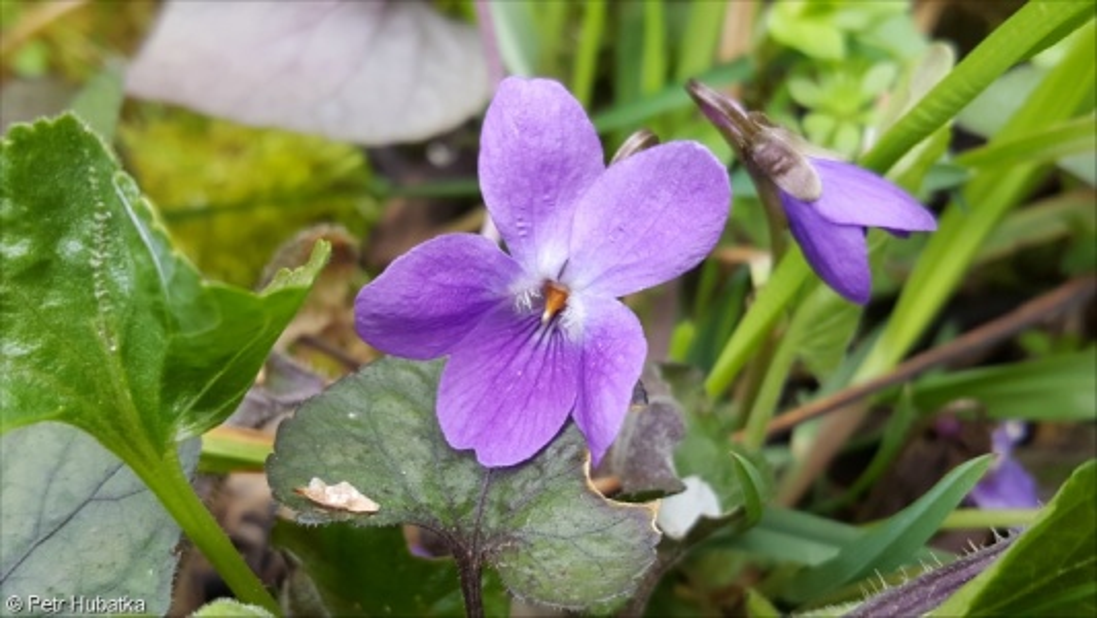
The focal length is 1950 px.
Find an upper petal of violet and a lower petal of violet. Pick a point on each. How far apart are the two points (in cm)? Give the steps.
Upper petal of violet: pixel (536, 167), depth ≈ 11.1 cm
Lower petal of violet: pixel (608, 371), depth ≈ 11.0 cm
Gap in the image plane ≈ 1.2 cm
Depth gap = 11.1 - 11.0 = 0.1 cm
Straight-line distance = sqrt(gap in the image plane^2 + depth gap^2) = sqrt(1.2^2 + 0.1^2) = 1.2 cm
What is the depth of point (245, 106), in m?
0.16
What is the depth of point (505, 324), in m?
0.12
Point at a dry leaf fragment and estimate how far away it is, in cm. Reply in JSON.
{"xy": [338, 497], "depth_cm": 11.1}
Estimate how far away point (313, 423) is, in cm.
11.4
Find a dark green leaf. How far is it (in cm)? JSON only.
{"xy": [890, 536], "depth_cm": 12.4}
